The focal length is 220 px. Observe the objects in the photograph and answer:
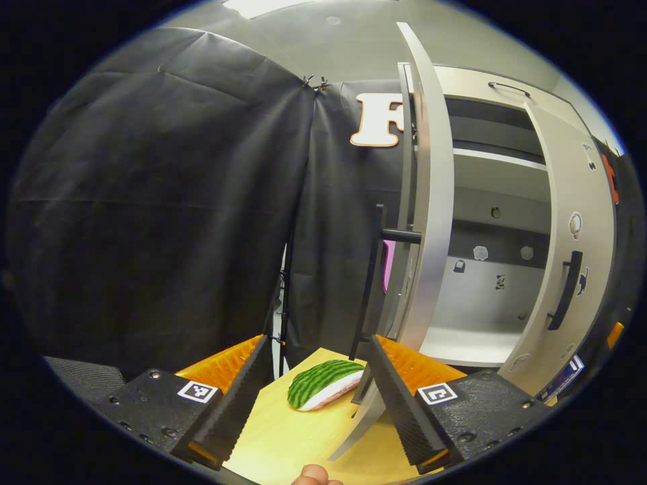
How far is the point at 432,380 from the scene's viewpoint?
7.2 cm

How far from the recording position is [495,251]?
1.564 ft

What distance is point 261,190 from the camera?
60.5 cm

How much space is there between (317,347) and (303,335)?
0.11 metres

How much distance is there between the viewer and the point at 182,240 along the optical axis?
409mm

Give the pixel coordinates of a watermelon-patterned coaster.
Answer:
(323, 382)

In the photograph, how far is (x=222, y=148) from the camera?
1.518ft

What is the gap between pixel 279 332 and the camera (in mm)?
787

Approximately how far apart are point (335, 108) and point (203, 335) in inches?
42.47

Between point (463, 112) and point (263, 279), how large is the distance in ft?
2.57

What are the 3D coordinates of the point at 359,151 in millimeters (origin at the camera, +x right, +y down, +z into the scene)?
(133, -381, 727)

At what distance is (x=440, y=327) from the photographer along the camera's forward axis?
465 mm

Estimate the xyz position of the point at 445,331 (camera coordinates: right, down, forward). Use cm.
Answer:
(31.3, 25.6, 44.4)

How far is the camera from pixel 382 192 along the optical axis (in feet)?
2.28

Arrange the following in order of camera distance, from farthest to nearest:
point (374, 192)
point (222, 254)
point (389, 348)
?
point (374, 192)
point (222, 254)
point (389, 348)

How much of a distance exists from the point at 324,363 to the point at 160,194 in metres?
0.65

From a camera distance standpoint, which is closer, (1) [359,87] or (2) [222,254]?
(2) [222,254]

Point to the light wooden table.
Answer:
[296, 438]
